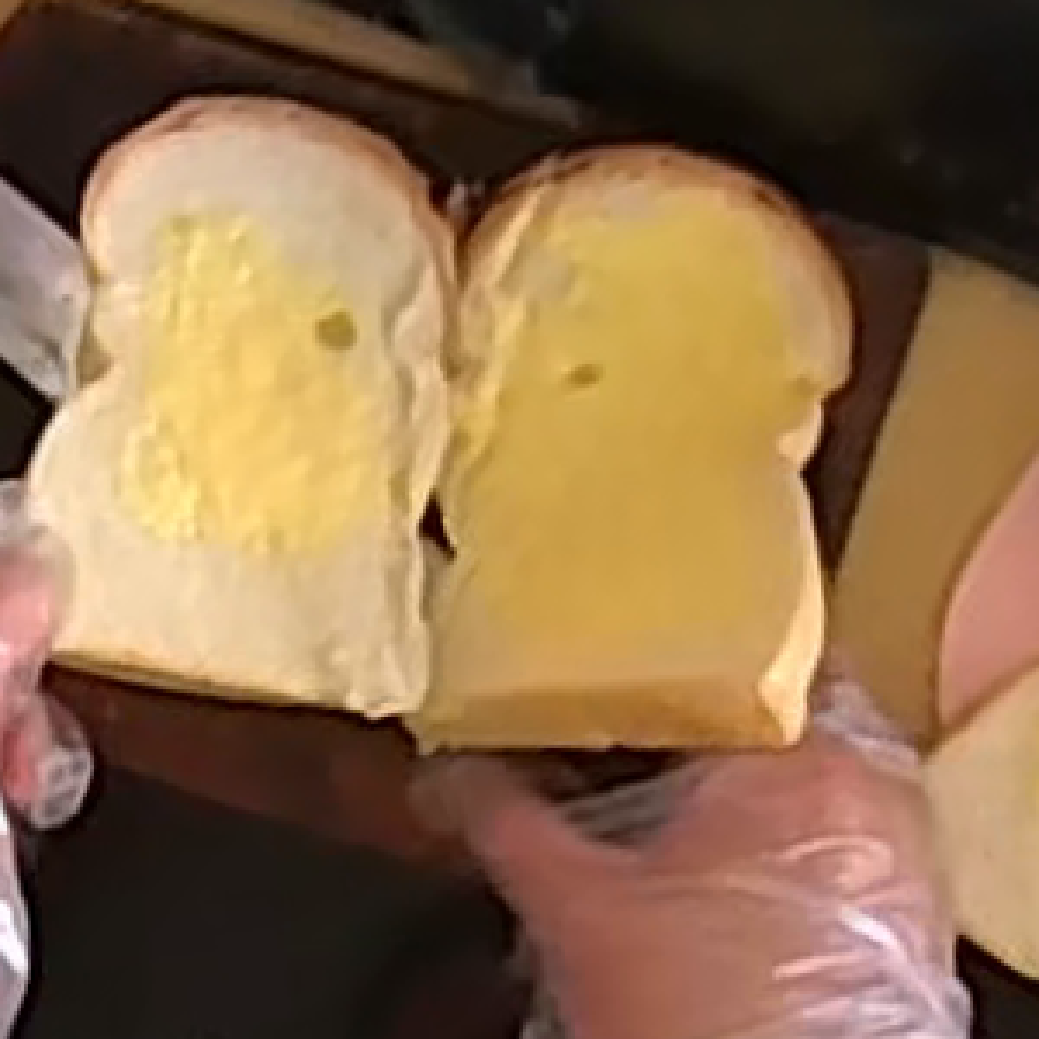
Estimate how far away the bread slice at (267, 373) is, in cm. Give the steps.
Edge pixels: (240, 98), (240, 702)
True span ~ 13.5 cm
Apparent span = 702 - 98 = 604 px
Focal length ~ 2600 px
Depth = focal length * true span / apparent span = 2600 * 13.5 / 604 = 58.1 cm
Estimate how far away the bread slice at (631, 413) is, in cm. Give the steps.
Edge pixels: (662, 146), (597, 753)
True span ~ 13.6 cm
Apparent span = sqrt((662 - 597)**2 + (753 - 146)**2) = 610 px
Depth = focal length * true span / apparent span = 2600 * 13.6 / 610 = 58.0 cm
